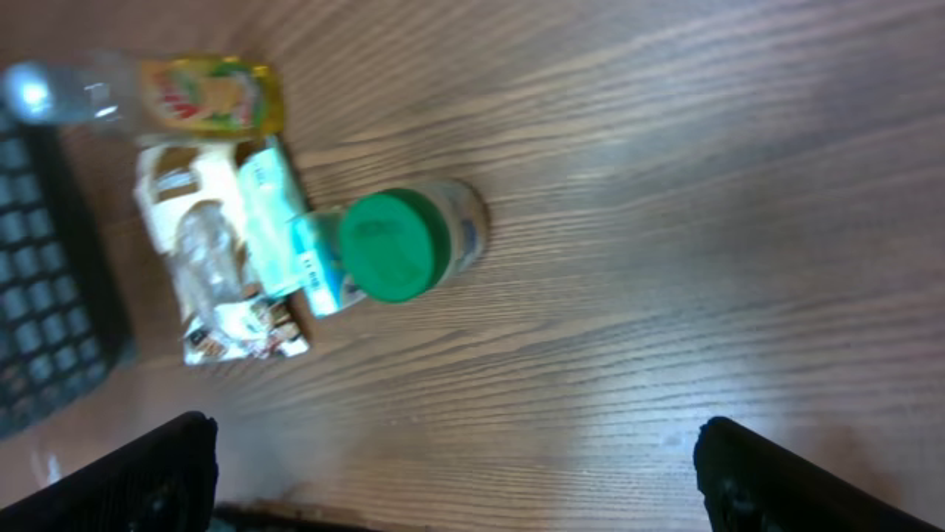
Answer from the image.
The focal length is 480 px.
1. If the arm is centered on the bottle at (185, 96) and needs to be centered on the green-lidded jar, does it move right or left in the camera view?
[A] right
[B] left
[A] right
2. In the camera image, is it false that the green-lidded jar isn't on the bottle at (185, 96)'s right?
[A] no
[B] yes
[B] yes
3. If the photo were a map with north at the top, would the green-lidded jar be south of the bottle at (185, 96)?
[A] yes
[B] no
[A] yes
